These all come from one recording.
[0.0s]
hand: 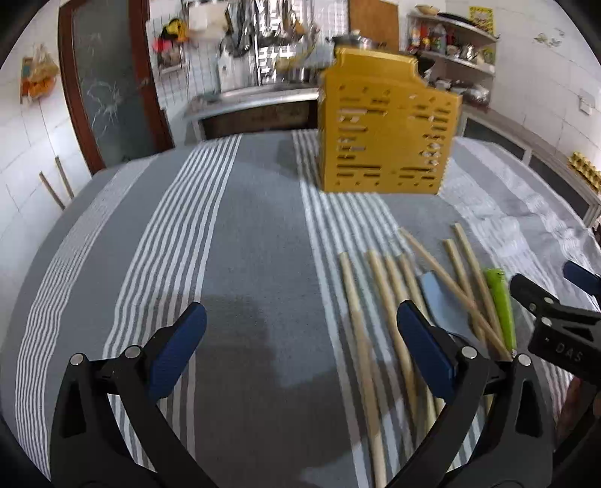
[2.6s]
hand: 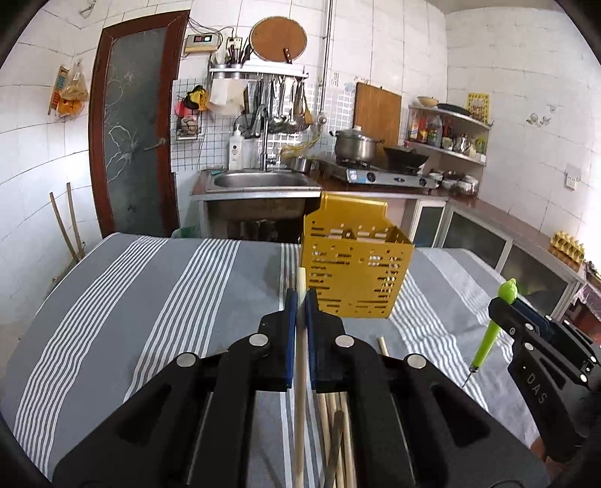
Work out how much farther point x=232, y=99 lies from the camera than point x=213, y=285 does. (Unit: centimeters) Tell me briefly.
Depth difference is 69.6 centimetres.
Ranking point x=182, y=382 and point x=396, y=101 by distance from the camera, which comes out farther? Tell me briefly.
Point x=396, y=101 is further.
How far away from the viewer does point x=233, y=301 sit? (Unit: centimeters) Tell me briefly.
It's about 33.5 centimetres away.
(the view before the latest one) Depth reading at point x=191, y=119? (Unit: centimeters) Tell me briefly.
Depth: 67.0 centimetres.
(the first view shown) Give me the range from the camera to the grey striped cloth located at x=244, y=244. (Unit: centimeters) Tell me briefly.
The grey striped cloth located at x=244, y=244 sits about 20.0 centimetres away.
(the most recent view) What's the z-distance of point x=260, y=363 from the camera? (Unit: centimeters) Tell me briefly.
Maybe 6.4 centimetres.
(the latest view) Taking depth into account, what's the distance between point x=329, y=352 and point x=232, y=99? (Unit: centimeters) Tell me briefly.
Around 132.5 centimetres, point to point.
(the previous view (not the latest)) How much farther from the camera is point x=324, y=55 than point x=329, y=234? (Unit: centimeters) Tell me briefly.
Looks like 87.5 centimetres.
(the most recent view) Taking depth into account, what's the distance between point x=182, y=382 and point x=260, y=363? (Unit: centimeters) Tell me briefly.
Roughly 2.5 centimetres.
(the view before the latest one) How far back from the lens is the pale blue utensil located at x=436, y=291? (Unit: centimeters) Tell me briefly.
Depth: 15.2 centimetres.
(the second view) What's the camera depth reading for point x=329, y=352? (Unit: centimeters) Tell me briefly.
Somewhere near 6.8 centimetres.
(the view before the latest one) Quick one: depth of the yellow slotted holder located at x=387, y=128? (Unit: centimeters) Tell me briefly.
Roughly 20.2 centimetres from the viewpoint.
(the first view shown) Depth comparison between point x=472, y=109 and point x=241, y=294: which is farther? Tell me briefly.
Point x=472, y=109.
